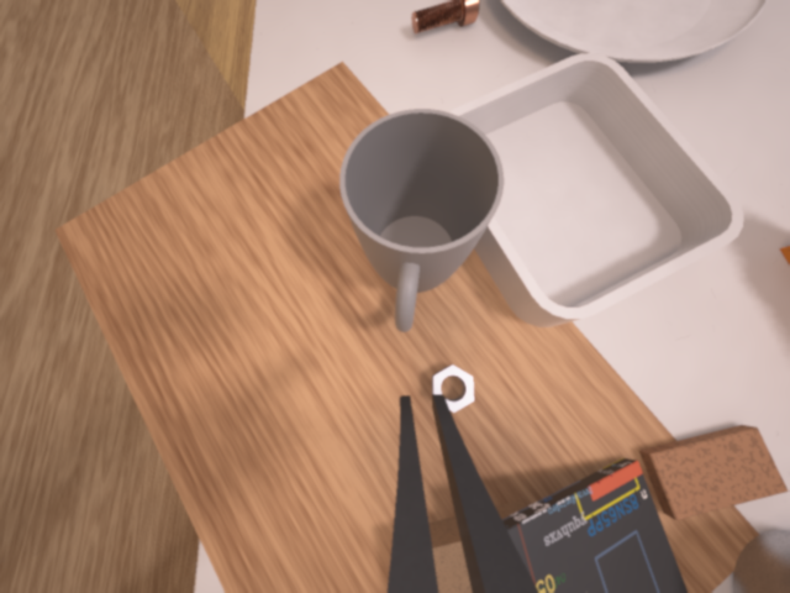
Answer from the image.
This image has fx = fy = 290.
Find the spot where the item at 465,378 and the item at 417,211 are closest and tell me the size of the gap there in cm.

4 cm

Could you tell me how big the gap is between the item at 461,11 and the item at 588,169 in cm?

10 cm

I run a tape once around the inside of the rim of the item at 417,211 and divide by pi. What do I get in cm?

7 cm

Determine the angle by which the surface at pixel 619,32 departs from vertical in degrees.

90 degrees

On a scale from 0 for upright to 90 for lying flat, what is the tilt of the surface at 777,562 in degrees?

0 degrees

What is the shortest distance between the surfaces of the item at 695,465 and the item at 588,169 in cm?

9 cm

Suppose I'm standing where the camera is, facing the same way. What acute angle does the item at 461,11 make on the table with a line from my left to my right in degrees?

19 degrees

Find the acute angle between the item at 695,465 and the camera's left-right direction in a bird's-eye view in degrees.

13 degrees

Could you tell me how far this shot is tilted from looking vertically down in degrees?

13 degrees

